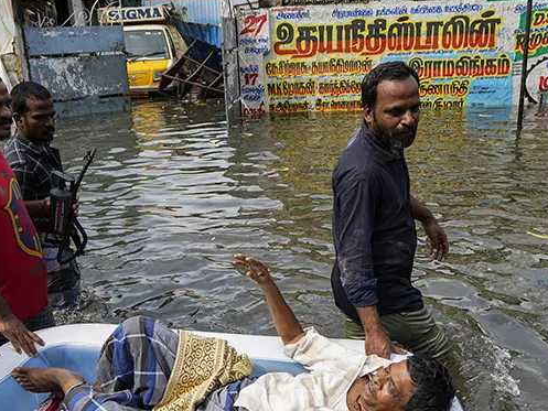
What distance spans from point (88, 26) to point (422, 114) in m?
8.00

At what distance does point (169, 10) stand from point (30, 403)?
2156 cm

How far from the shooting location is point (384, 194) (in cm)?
310

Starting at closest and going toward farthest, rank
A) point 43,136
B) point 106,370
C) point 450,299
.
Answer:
point 106,370, point 43,136, point 450,299

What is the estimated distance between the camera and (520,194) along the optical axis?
758cm

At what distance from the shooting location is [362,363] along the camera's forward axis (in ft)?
9.97

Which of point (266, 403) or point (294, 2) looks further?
point (294, 2)

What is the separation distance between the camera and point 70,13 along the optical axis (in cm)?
2456

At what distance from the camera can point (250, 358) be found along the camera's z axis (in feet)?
11.0

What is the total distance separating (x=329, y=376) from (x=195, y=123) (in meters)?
11.8

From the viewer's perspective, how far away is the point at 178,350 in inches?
126

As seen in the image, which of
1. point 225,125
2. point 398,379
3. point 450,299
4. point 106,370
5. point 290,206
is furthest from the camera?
point 225,125

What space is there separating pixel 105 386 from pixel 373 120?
180 centimetres

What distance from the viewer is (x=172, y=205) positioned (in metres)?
7.90

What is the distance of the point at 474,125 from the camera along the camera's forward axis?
12559mm

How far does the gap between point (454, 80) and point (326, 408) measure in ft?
42.3

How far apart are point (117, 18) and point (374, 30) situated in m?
9.98

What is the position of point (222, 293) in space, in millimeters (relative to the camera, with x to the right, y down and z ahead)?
(-414, 722, 5275)

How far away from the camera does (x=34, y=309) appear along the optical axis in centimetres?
350

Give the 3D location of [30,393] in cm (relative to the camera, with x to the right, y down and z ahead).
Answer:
(-125, 98, 334)

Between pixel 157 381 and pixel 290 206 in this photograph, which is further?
pixel 290 206

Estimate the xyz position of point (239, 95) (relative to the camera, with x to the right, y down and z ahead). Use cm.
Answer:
(-72, -231, 1446)
